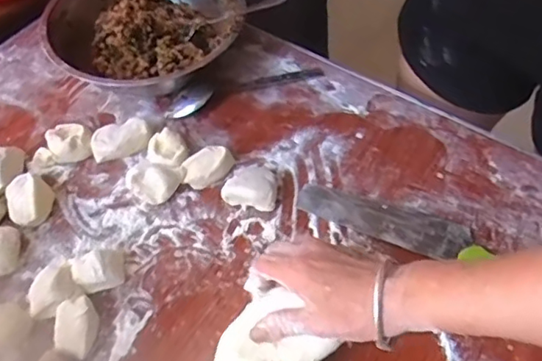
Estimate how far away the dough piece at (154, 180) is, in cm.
57.1
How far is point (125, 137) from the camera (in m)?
0.594
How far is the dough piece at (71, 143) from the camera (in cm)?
61.0
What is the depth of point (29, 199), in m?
0.546
